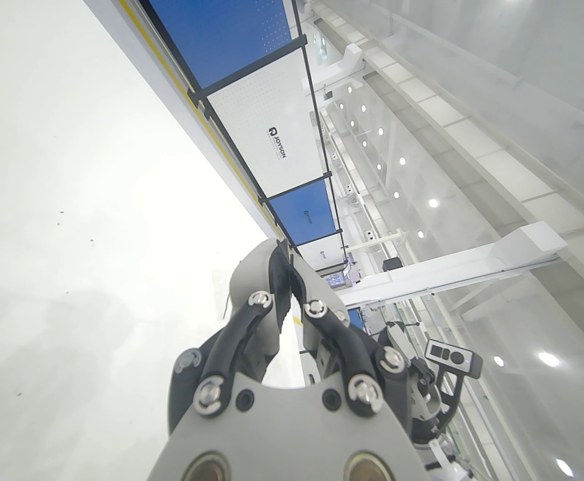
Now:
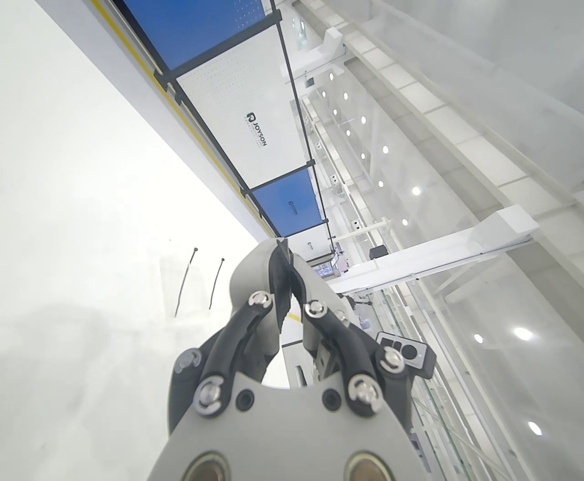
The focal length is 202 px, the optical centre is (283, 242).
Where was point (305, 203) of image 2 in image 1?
[319, 212]
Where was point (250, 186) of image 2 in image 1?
[267, 195]
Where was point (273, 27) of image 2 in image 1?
[299, 50]
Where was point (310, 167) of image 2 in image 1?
[326, 179]
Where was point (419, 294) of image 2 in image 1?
[434, 310]
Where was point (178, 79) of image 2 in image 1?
[208, 97]
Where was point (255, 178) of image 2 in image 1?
[273, 188]
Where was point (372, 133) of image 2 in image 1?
[388, 145]
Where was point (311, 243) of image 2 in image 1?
[324, 252]
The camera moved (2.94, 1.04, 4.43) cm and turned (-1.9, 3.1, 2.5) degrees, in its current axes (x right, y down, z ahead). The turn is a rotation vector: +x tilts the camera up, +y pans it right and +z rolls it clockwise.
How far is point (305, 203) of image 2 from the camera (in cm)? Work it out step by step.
Match in image 1: (319, 212)
Lens distortion: small
Without the rotation = (319, 212) rotated by (1.9, -3.1, -2.5) degrees = (307, 204)
Shift in x = 307 − 305 = 2 px, too small to triangulate
Estimated depth ≈ 221.7 cm
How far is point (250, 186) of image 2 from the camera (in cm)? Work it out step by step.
Match in image 1: (267, 195)
Lens distortion: small
Without the rotation = (267, 195) rotated by (1.9, -3.1, -2.5) degrees = (254, 189)
Shift in x = 254 − 250 = 4 px, too small to triangulate
Estimated depth ≈ 190.2 cm
